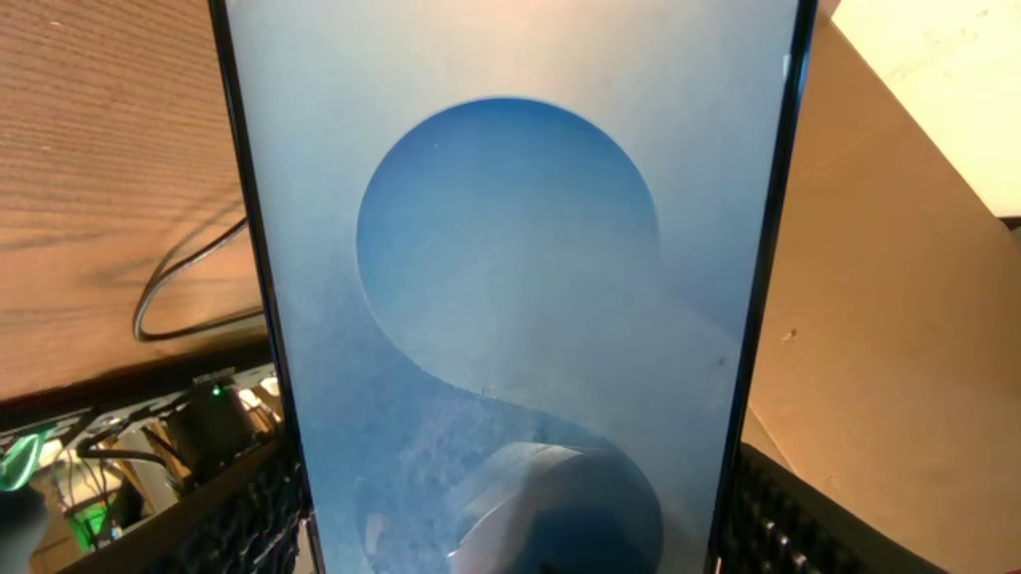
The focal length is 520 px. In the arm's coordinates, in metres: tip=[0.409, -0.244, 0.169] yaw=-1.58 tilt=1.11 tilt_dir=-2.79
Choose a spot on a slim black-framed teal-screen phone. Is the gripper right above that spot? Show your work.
Slim black-framed teal-screen phone: pixel (516, 153)
Going straight down, the gripper lands at: (509, 471)
Offset right in the picture ≈ 0.029 m
Offset up in the picture ≈ 0.030 m
Picture right, in the arm's axes = (cos(yaw), sin(yaw)) = (cos(-1.58), sin(-1.58)) = (-0.009, -1.000)
Picture up, in the arm's axes = (-sin(yaw), cos(yaw)) = (1.000, -0.009)
Move = offset right * picture right + offset up * picture up = 0.029 * (-0.009, -1.000) + 0.030 * (1.000, -0.009) = (0.030, -0.029) m
Target = tip + move = (0.409, -0.244) + (0.030, -0.029) = (0.439, -0.273) m
Length of the move = sqrt(0.030^2 + (-0.029)^2) = 0.042 m
Lined up (within 0.02 m)? 0.042 >= 0.02, so no
